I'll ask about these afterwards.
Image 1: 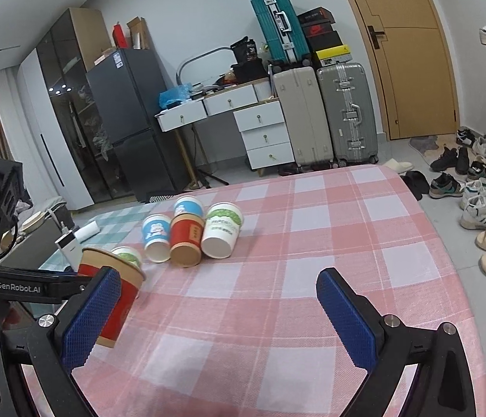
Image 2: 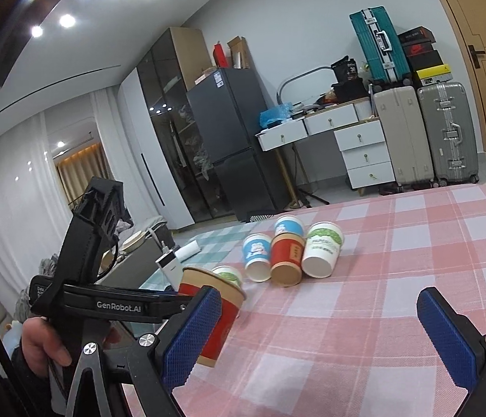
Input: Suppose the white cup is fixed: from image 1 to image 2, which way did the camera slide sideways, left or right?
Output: left
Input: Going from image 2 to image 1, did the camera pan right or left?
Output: right
